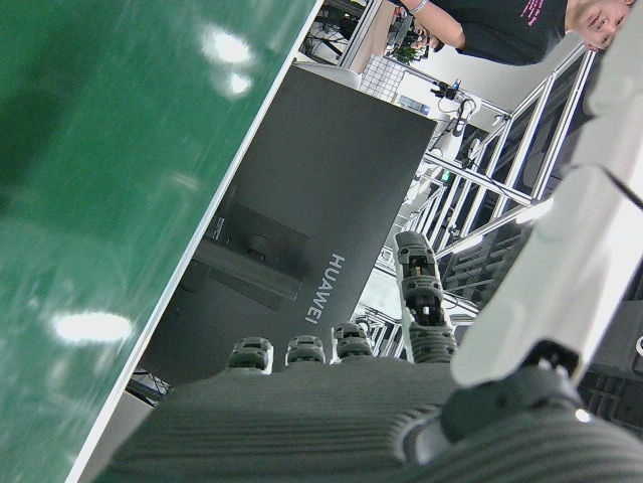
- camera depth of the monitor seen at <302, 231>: 67.8 cm
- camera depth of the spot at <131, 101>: 17.0 cm
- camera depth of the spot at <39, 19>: 12.0 cm
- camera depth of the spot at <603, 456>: 6.1 cm
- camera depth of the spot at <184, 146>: 23.0 cm
